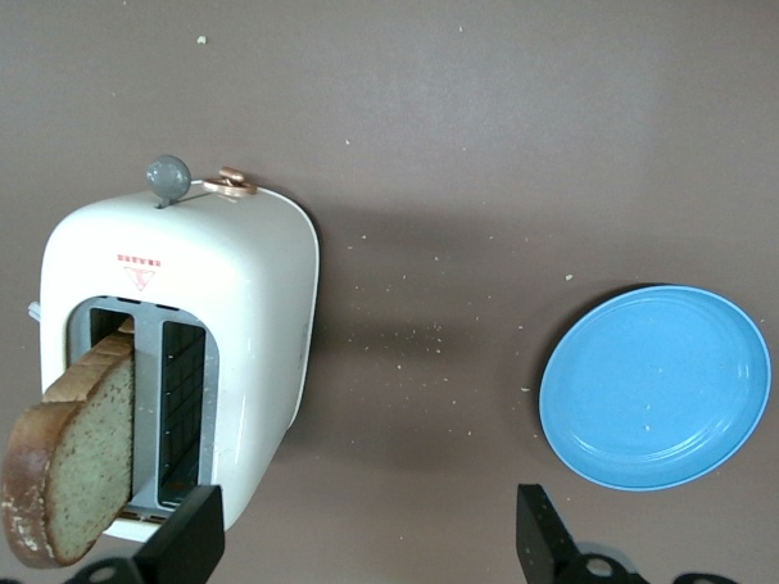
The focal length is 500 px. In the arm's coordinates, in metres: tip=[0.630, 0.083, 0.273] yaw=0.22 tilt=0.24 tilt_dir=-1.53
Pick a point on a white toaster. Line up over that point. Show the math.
White toaster: at (182, 316)
Going straight down, the gripper lands at: (404, 275)
Gap right in the picture ≈ -0.118 m
Gap up in the picture ≈ 0.019 m, after correcting for the viewing angle (in raw pixels, the point is below the landing spot)
Picture right, in the arm's axes = (cos(yaw), sin(yaw)) = (cos(0.22), sin(0.22)) = (0.976, 0.218)
Picture up, in the arm's axes = (-sin(yaw), cos(yaw)) = (-0.218, 0.976)
Move = gap right · picture right + gap up · picture up = -0.118 · (0.976, 0.218) + 0.019 · (-0.218, 0.976) = (-0.119, -0.007) m
Target = tip + move = (0.630, 0.083) + (-0.119, -0.007) = (0.511, 0.076) m
Length of the move = √((-0.119)² + (-0.007)²) = 0.119 m
Lined up before the move (within 0.02 m)? 0.119 ≥ 0.02, so no
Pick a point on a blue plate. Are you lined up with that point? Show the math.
Blue plate: at (656, 385)
Going straight down, the gripper lands at: (404, 275)
Gap right in the picture ≈ 0.227 m
Gap up in the picture ≈ -0.104 m
Picture right, in the arm's axes = (cos(yaw), sin(yaw)) = (cos(0.22), sin(0.22)) = (0.976, 0.218)
Picture up, in the arm's axes = (-sin(yaw), cos(yaw)) = (-0.218, 0.976)
Move = gap right · picture right + gap up · picture up = 0.227 · (0.976, 0.218) + (-0.104) · (-0.218, 0.976) = (0.244, -0.052) m
Target = tip + move = (0.630, 0.083) + (0.244, -0.052) = (0.874, 0.031) m
Length of the move = √(0.244² + (-0.052)²) = 0.249 m
Lined up (within 0.02 m)? 0.249 ≥ 0.02, so no
